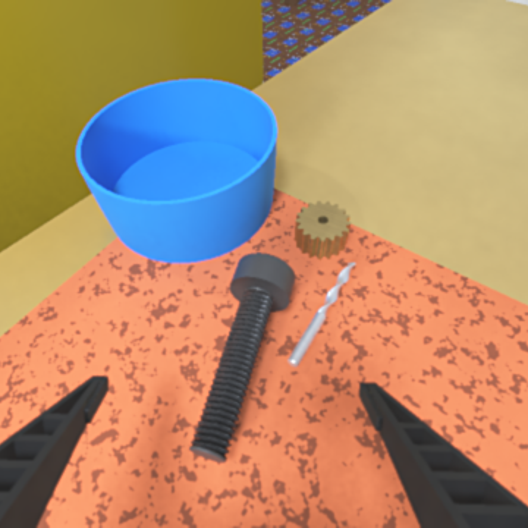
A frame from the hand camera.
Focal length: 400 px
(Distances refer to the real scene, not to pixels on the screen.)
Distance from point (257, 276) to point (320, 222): 0.079 metres
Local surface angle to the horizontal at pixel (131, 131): 87 deg
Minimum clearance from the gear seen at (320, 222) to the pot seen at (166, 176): 0.024 metres
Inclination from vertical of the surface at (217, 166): 90 deg
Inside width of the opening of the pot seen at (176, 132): 0.133 metres
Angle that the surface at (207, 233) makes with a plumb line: 3 deg
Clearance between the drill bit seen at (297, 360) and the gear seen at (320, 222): 0.010 metres
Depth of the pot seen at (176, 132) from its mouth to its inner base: 0.055 metres
